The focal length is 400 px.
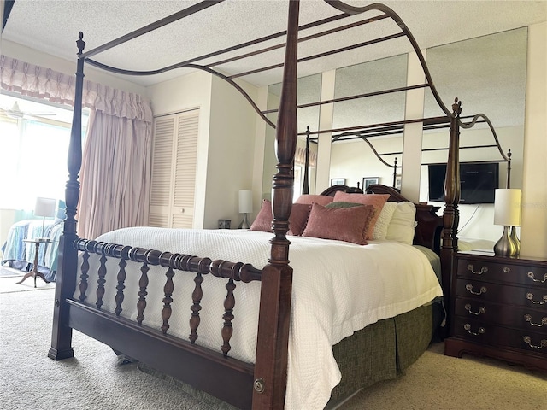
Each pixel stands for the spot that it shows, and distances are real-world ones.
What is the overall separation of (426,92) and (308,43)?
3.81 feet

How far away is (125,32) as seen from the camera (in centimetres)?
371

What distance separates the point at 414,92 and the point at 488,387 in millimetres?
2502

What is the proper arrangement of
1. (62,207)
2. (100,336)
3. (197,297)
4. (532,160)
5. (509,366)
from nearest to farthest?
(197,297) < (100,336) < (509,366) < (532,160) < (62,207)

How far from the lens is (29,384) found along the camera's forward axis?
1.92 metres

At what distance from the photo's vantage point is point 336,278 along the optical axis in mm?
1697

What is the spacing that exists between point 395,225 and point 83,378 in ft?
7.58

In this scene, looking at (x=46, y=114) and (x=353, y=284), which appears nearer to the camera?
(x=353, y=284)

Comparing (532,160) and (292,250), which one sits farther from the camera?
(532,160)

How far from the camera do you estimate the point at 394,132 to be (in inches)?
146

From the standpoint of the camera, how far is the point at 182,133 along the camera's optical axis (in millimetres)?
4879

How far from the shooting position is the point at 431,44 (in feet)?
11.6

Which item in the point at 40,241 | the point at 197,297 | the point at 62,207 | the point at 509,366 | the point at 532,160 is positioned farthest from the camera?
the point at 62,207

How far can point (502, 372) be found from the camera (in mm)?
2428

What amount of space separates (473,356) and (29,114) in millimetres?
6013

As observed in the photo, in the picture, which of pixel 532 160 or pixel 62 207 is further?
pixel 62 207

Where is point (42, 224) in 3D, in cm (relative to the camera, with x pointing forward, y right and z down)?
(485, -280, 23)

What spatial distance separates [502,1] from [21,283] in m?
4.97

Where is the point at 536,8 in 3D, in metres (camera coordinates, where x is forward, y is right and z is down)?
(2.90, 1.90, -1.42)

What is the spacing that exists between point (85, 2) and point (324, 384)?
11.0 ft

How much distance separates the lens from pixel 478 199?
3.16 metres

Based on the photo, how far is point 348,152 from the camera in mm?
3955

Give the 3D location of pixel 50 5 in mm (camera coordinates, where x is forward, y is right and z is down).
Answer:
(3299, -1832, -1642)
